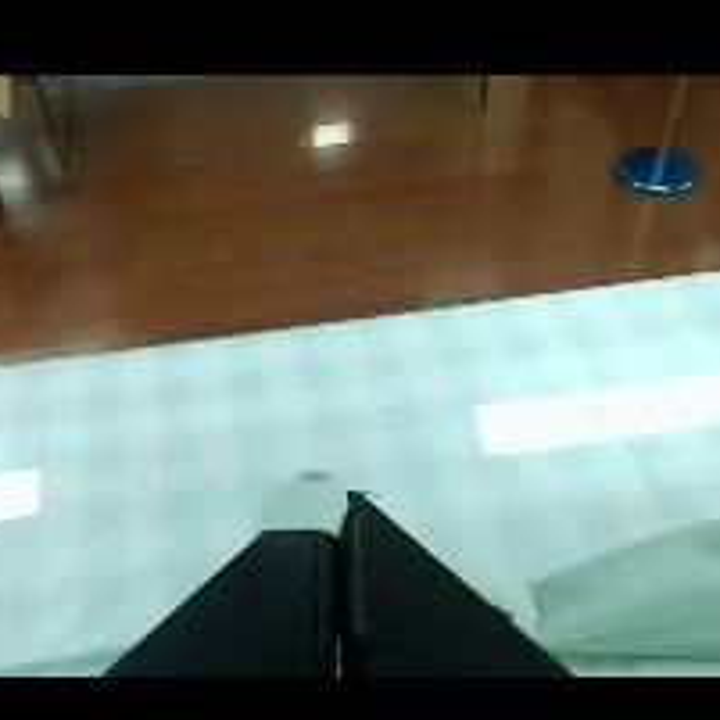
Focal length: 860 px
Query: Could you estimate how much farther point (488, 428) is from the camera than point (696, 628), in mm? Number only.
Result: 162
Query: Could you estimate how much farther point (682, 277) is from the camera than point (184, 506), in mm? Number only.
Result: 213
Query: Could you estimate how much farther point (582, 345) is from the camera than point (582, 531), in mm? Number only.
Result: 176
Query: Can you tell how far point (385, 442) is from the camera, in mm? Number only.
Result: 881
